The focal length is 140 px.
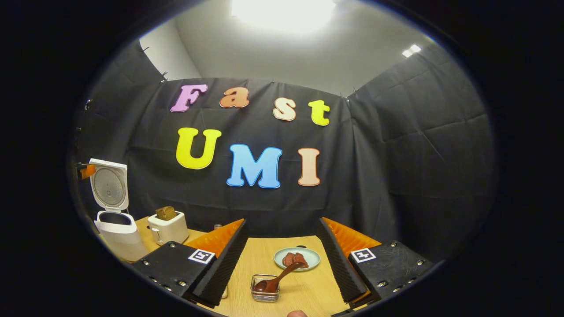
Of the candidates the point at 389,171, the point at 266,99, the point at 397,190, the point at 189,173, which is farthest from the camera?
the point at 266,99

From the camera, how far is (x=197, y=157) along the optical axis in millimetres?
845

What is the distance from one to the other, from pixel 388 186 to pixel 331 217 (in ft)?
1.516

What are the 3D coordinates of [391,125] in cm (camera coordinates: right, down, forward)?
(74.1, -27.9, 73.7)

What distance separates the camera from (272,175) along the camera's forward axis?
940 millimetres

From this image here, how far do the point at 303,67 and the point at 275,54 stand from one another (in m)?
0.537

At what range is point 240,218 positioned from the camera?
842 millimetres

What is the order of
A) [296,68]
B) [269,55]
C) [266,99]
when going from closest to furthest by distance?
[266,99] < [269,55] < [296,68]

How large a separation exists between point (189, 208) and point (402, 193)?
1.363m

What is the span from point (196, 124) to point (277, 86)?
2.561ft

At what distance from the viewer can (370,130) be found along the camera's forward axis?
919 millimetres

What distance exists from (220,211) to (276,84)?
1.250m

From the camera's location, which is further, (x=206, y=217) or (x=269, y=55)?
(x=269, y=55)

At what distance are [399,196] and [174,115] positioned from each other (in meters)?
1.681

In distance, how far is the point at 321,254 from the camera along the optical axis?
50.8 cm

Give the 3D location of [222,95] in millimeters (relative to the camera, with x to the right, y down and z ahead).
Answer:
(-483, -596, 949)

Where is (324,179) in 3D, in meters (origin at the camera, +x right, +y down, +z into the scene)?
(0.299, 0.151, 0.990)

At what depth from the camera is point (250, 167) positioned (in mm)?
923

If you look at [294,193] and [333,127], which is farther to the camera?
[333,127]

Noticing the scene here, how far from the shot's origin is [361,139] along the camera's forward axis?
3.229 feet

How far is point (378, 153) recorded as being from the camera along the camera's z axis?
2.702ft

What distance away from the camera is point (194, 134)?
0.850 metres
